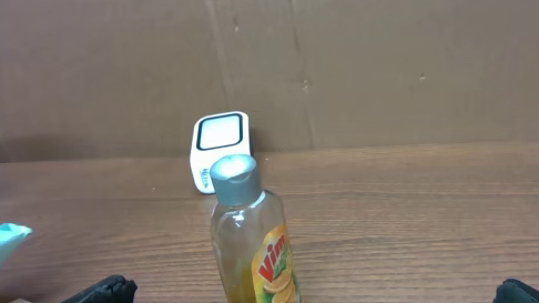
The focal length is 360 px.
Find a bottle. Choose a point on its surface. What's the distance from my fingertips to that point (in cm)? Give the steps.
Where the fingertips would meet: at (322, 295), depth: about 9.5 cm
Bottle: at (248, 225), depth: about 24.0 cm
Ahead = object depth - fingertip depth = 24.0 - 9.5 = 14.5 cm
Right of the fingertips: about -4.9 cm
Down from the fingertips: about 0.7 cm
Straight-line distance = sqrt(ahead^2 + right^2 + down^2) = sqrt(14.5^2 + (-4.9)^2 + 0.7^2) = 15.3 cm
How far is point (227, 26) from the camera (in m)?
0.59
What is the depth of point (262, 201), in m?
0.25
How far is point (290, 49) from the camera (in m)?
0.59
